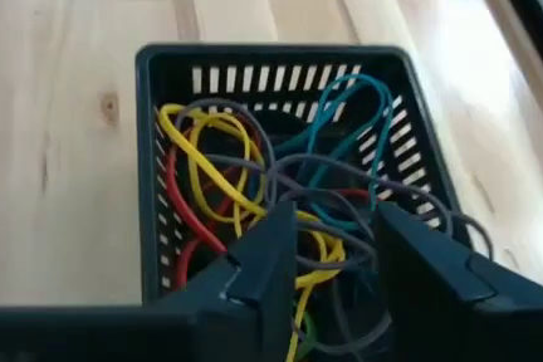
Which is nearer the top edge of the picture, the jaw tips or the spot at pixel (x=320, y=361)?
the jaw tips
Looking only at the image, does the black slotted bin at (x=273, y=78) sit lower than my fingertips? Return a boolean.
false
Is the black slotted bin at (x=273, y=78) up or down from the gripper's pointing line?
up
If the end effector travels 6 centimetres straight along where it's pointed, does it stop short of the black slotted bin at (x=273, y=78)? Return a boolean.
true
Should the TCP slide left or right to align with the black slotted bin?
left
